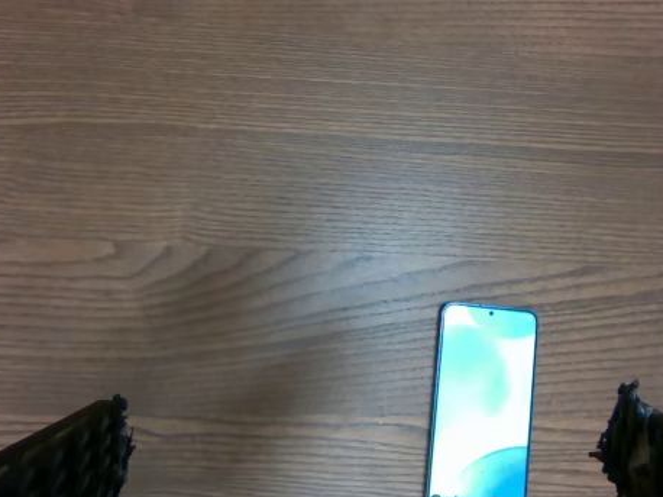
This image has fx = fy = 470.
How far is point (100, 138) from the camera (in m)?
0.34
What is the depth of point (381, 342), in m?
0.35
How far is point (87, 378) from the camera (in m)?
0.33
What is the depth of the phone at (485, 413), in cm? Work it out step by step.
Physical span ≈ 7.5 cm
Edges: (432, 410), (531, 416)
Span in the image = sqrt((531 - 432)^2 + (416 - 410)^2) = 99 px
Distance from the camera = focal length * physical span / span in the image = 470 * 7.5 / 99 = 35.6 cm
